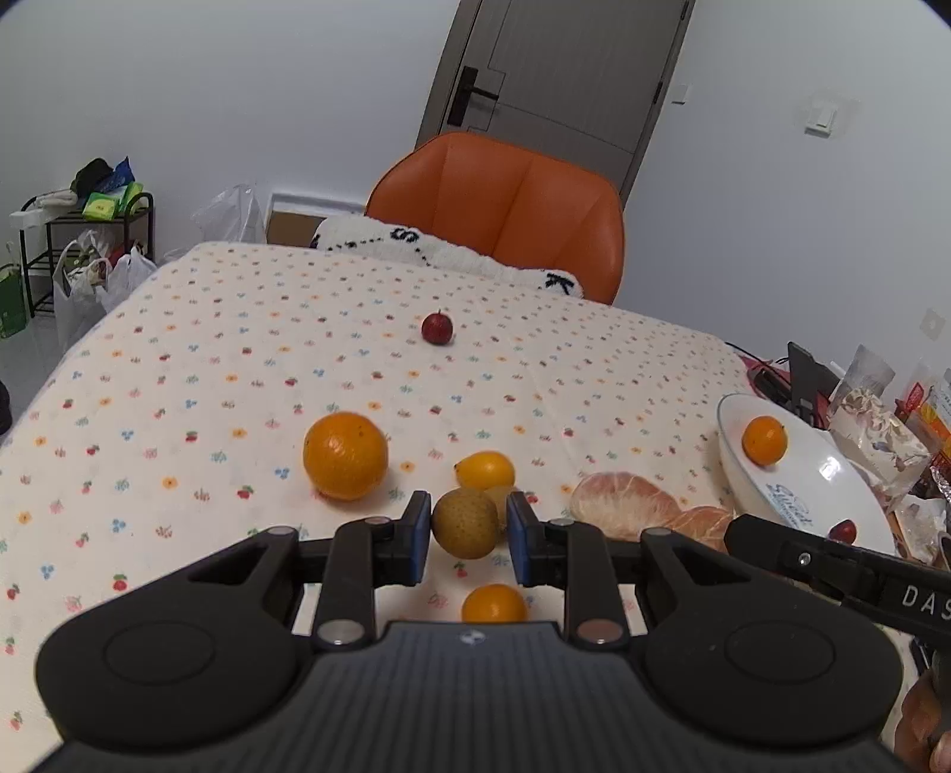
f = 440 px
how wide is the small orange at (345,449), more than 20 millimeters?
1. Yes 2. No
1
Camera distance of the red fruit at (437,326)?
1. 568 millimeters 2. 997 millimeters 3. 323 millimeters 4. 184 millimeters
3
